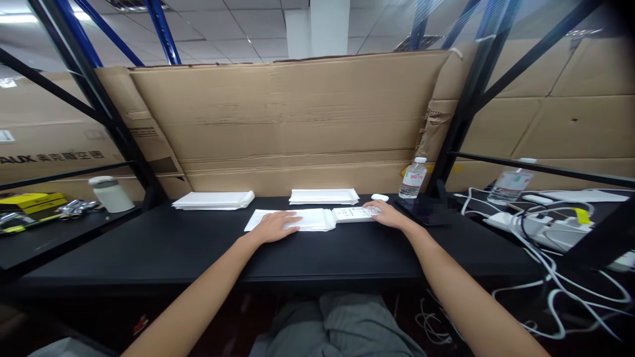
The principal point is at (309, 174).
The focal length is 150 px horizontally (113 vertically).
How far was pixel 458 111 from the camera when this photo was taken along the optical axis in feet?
1.61

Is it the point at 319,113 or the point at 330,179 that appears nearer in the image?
the point at 319,113

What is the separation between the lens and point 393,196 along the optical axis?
2.035 ft

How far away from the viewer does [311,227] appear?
43.1 centimetres

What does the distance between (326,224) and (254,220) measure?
0.716ft

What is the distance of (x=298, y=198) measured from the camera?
1.850ft

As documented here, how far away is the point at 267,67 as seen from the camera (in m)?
0.45

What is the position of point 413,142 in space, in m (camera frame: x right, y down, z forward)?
(0.392, -0.161, 0.575)

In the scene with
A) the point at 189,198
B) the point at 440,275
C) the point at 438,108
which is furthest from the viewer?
the point at 189,198

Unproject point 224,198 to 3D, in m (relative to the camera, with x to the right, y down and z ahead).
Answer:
(-0.318, 0.117, 0.570)

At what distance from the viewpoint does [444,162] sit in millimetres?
578

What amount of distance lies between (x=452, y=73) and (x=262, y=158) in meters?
0.70

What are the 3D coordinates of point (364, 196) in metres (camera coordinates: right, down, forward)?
(0.218, 0.114, 0.599)

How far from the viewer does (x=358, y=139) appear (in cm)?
56.8

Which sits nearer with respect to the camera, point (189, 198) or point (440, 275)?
point (440, 275)

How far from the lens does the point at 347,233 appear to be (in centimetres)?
42.6

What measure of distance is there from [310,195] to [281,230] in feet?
0.73

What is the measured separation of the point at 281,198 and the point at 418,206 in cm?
53.3

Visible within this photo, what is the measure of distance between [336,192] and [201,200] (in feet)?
1.68

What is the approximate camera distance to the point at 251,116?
52.3 centimetres

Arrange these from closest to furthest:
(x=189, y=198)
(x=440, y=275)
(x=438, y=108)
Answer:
(x=440, y=275) < (x=438, y=108) < (x=189, y=198)

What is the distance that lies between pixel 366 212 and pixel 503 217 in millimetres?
396

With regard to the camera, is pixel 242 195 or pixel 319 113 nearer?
pixel 319 113
